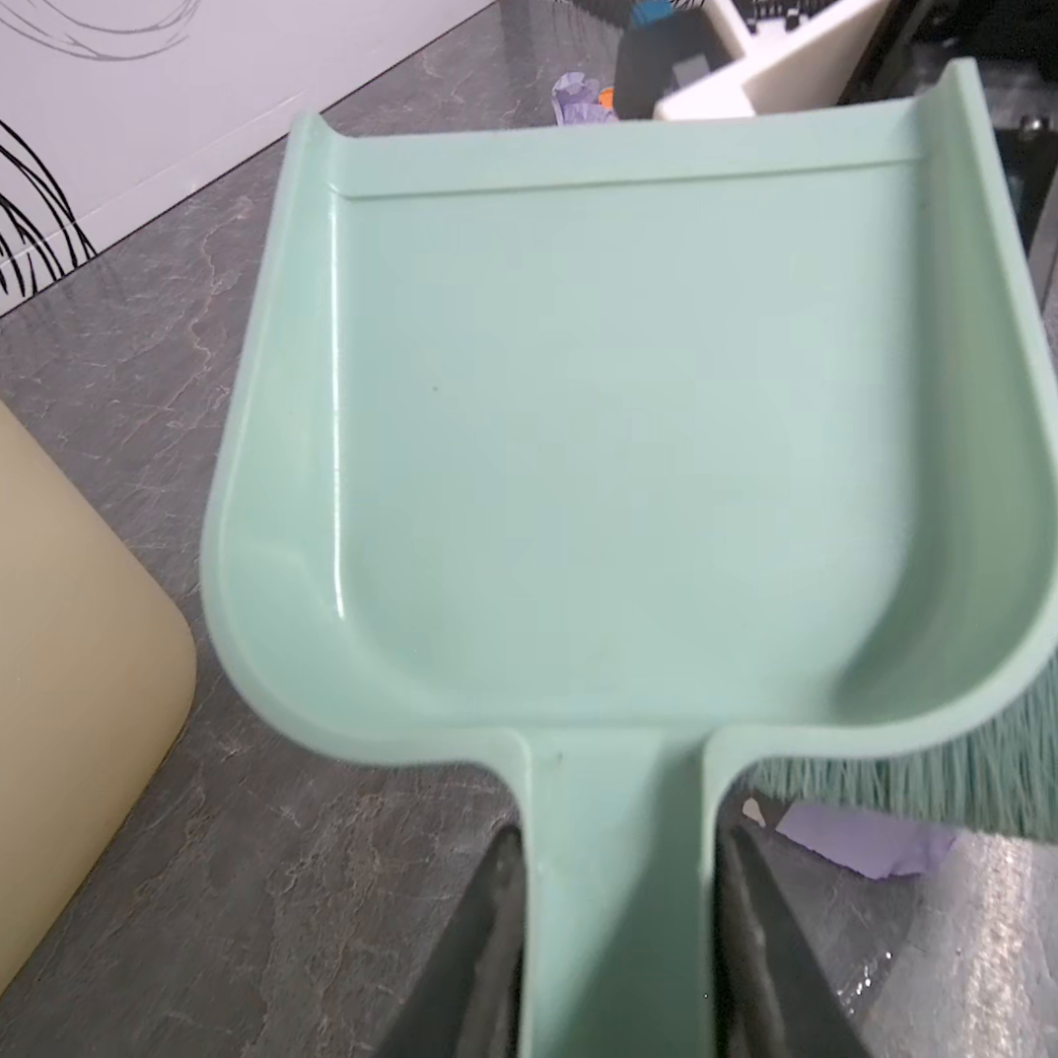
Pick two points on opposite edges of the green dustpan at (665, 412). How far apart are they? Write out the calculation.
Physical span ≈ 13.8 cm
Endpoints: (642, 124), (709, 938)
Span in pixels = √((709 - 642)² + (938 - 124)²) = 817 px
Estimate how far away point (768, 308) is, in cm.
13.5
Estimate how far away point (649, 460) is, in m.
0.131
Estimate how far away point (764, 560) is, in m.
0.126
